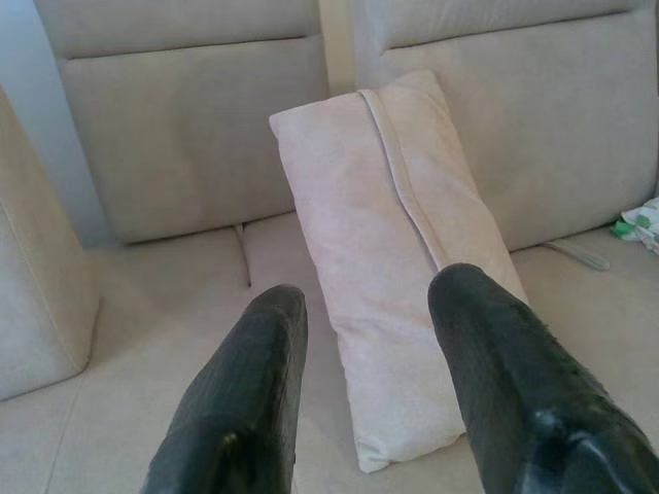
**Can you tell how far point <142, 34> is from the camera?
A. 280.7cm
B. 85.0cm
C. 510.1cm
D. 154.5cm**
B.

**Is point <265, 278> less than 200cm from the camera?
A. Yes
B. No**
A.

**Work out how much farther point <177, 93> lies from the camera than point <379, 100> does.
A. 29.1cm
B. 46.7cm**
A.

